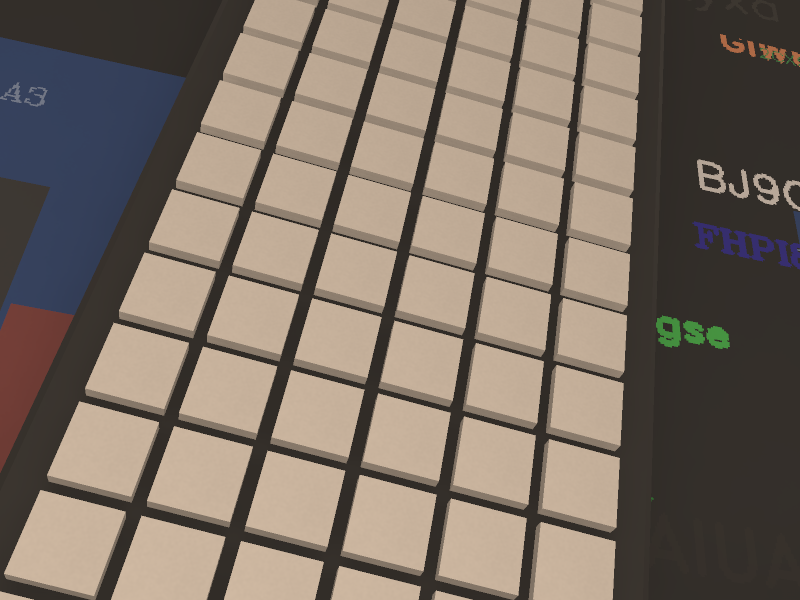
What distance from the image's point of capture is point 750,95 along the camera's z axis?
0.31 m

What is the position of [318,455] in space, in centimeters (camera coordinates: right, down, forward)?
(-1.7, 3.2, 19.1)

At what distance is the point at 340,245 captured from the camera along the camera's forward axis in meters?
0.22

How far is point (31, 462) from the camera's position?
0.18 meters

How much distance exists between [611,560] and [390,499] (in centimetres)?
4.6

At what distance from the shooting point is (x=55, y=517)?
171mm

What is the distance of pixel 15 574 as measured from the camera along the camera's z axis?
0.16 meters

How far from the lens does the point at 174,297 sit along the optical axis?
0.20 m

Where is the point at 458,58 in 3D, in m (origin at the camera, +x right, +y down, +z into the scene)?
(0.016, -0.067, 0.262)

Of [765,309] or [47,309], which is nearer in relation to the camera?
[47,309]

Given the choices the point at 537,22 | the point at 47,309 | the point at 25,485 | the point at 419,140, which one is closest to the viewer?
the point at 25,485

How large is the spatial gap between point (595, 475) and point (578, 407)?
0.052ft

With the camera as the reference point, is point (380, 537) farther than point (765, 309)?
No

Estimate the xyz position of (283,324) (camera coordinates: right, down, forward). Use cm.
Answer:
(-2.5, 0.5, 20.3)

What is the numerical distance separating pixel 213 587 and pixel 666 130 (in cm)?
19.5

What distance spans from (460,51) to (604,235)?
0.07 metres

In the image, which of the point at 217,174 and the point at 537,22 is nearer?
the point at 217,174

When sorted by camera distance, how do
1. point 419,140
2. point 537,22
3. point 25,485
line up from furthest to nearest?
point 537,22, point 419,140, point 25,485

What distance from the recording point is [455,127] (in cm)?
24.7

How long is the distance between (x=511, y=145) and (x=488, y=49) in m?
0.04

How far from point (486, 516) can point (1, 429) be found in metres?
0.10

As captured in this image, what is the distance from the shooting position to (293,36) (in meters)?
0.25

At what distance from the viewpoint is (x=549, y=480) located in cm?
19.6
